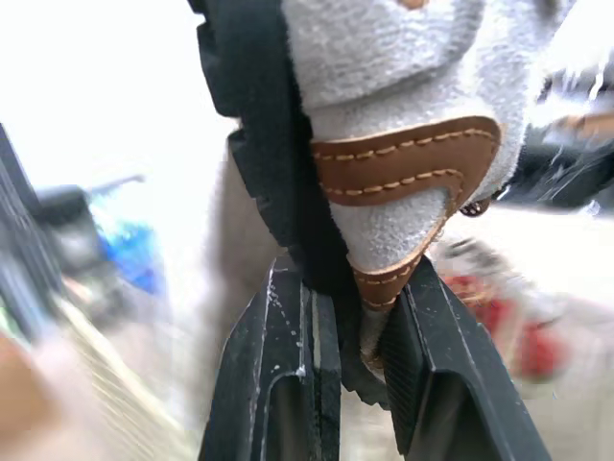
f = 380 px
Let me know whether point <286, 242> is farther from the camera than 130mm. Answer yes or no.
no
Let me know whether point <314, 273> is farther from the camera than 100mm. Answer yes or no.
no
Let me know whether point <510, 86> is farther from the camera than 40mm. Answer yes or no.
yes
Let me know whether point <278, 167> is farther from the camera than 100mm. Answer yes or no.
no
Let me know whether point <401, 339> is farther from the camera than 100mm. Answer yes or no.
no
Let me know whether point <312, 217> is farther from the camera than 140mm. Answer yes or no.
no
